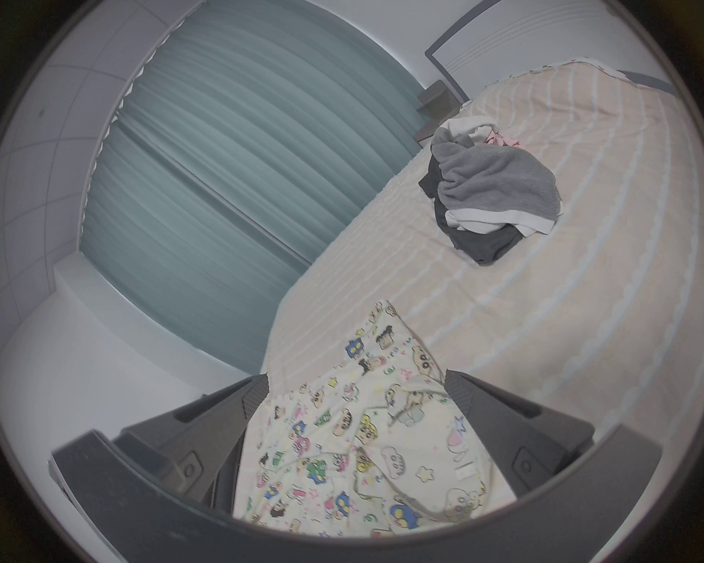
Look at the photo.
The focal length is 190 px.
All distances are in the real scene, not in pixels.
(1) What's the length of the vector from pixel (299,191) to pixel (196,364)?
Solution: 2.10 m
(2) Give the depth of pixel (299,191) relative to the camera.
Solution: 1.27 m
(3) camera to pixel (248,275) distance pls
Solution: 1.49 m
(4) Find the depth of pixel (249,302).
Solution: 1.61 m
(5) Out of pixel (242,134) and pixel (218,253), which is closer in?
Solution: Pixel (242,134)
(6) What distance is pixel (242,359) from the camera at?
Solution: 1.93 m
